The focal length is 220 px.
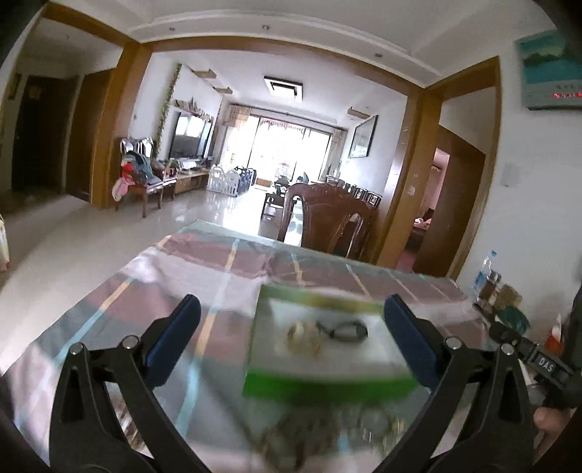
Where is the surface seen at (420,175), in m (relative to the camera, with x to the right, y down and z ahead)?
(1.378, -0.589, 2.059)

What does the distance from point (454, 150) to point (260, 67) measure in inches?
131.96

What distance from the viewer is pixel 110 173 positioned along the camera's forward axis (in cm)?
218.9

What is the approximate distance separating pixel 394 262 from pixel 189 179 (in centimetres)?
377.9

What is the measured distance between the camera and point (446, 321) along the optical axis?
1.721ft

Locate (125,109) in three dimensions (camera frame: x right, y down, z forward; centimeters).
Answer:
(-220.9, -161.3, 202.3)

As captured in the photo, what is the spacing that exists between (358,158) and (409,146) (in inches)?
85.30

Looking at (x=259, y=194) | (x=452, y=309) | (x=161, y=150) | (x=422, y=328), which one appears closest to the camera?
(x=422, y=328)

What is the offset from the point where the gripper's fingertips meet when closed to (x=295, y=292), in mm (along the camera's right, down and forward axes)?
(7, 82, 284)

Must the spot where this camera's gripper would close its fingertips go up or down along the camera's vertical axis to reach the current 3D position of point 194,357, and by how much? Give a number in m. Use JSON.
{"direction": "down", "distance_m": 0.154}

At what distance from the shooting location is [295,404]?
0.794 feet

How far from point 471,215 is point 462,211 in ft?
0.881

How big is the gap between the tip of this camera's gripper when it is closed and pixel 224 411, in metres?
0.221

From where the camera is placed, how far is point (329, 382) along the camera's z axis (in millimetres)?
222

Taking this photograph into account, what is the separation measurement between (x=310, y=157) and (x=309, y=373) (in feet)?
18.132

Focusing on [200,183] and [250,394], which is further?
[200,183]

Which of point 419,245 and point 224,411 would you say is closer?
point 224,411

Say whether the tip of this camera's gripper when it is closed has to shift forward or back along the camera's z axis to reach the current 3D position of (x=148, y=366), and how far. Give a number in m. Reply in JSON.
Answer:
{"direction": "back", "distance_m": 0.078}

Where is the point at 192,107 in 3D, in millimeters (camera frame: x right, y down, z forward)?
(-2009, -2484, 3698)

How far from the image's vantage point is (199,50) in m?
2.356

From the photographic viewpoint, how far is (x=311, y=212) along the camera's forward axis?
3.644 feet

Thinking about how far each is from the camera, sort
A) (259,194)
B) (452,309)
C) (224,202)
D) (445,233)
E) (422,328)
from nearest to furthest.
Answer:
(422,328), (452,309), (445,233), (224,202), (259,194)

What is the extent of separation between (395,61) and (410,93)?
20.72 inches

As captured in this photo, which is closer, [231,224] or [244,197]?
[231,224]

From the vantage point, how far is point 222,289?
46.6cm

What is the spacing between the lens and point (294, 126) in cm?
520.6

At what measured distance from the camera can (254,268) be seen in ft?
1.929
